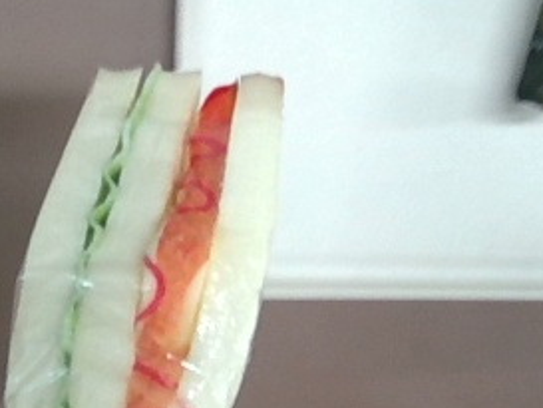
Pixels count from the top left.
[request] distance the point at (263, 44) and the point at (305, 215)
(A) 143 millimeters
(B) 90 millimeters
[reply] B
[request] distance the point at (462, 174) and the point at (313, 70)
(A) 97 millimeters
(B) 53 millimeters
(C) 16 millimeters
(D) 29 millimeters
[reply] A
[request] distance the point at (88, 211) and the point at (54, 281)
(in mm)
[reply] 16 millimeters
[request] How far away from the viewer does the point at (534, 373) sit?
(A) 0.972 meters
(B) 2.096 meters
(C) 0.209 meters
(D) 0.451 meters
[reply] D
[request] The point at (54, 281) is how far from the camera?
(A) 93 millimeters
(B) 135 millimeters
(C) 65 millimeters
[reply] B
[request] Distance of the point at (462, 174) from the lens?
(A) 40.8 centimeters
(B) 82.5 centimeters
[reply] A
